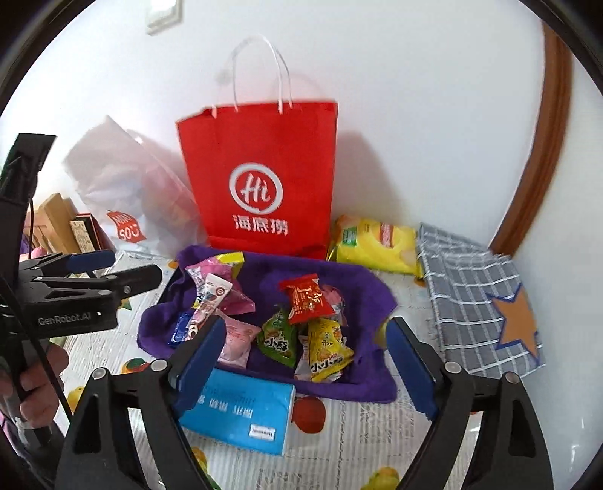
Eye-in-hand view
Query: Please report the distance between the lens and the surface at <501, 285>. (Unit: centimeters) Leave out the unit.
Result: 35.7
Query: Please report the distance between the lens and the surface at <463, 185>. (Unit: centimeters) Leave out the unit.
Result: 39.6
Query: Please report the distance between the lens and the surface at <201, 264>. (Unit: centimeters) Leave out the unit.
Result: 34.6
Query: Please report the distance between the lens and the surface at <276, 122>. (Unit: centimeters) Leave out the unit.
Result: 24.6
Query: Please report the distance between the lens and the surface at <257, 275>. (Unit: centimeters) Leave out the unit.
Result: 39.9
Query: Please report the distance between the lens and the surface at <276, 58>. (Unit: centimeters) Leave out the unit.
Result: 28.1
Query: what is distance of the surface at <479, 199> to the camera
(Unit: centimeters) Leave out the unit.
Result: 40.8
